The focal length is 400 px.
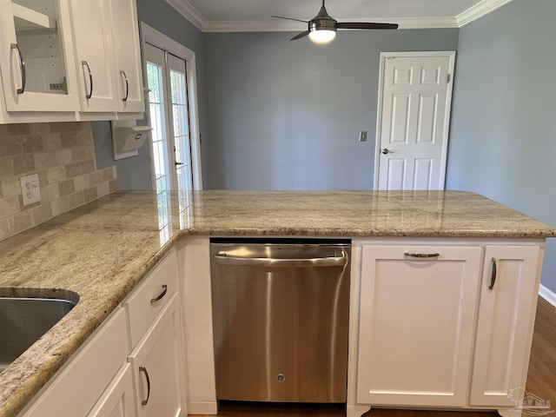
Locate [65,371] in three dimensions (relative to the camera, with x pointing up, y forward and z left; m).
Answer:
(-0.34, 0.83, 0.44)

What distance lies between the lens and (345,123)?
4.89 meters

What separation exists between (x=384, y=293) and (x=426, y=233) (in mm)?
309

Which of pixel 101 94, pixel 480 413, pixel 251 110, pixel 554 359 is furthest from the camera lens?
pixel 251 110

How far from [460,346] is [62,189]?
187cm

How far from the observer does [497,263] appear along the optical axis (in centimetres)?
158

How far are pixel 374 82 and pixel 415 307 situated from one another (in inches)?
145

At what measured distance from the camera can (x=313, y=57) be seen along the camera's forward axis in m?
4.73

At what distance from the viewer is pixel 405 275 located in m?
1.63

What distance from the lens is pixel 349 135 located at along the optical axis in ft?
16.2

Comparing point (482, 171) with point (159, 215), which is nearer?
point (159, 215)

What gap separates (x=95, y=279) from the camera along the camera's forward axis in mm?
1105

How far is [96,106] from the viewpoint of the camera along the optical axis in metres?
1.53

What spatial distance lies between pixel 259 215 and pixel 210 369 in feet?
2.39

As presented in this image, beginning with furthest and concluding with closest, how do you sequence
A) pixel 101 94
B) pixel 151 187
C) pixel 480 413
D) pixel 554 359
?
pixel 151 187, pixel 554 359, pixel 480 413, pixel 101 94

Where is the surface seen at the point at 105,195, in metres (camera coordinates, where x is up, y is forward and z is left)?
(0.07, 2.22, 0.96)

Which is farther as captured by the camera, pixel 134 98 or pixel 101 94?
pixel 134 98

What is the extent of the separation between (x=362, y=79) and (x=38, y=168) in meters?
3.94

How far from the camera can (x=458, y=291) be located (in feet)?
5.34

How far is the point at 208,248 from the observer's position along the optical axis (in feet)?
5.39

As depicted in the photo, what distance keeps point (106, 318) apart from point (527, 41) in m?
3.70

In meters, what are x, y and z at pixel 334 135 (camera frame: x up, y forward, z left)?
(0.90, 4.93, -0.70)

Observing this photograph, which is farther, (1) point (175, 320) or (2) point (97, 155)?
(2) point (97, 155)
